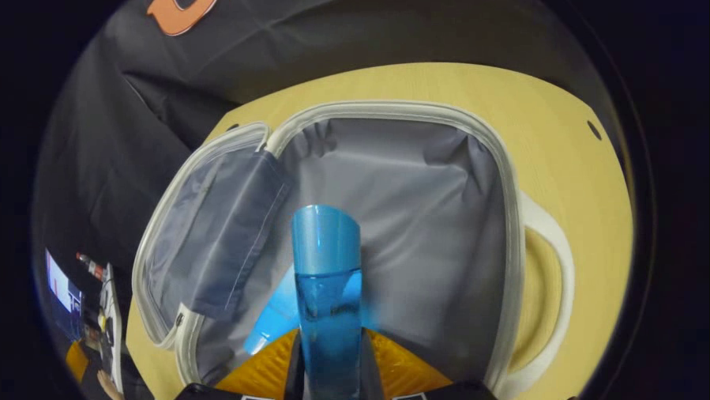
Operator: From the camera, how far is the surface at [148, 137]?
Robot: About 53.8 cm
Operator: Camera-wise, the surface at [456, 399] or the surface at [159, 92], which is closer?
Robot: The surface at [456, 399]
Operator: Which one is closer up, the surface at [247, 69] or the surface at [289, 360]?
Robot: The surface at [289, 360]
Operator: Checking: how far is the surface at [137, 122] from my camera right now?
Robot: About 48.5 cm
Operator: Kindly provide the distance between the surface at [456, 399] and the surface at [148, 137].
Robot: About 82.3 cm
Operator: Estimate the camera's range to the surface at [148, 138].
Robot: About 53.9 cm
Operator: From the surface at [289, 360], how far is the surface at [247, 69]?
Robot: About 63.5 cm
